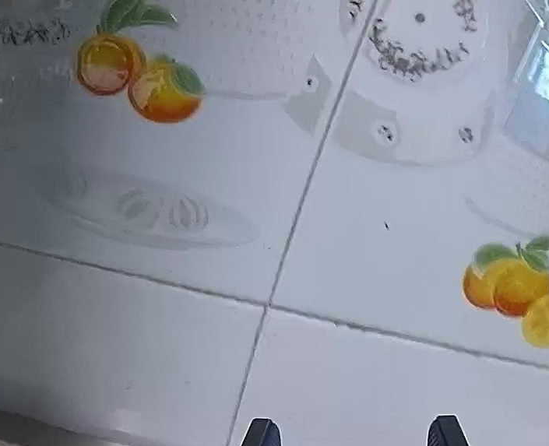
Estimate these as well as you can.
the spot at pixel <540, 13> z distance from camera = 21 cm
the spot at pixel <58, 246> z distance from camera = 23 cm
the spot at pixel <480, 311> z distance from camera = 26 cm
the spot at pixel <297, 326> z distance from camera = 25 cm
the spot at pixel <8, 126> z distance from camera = 21 cm
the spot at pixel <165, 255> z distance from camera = 24 cm
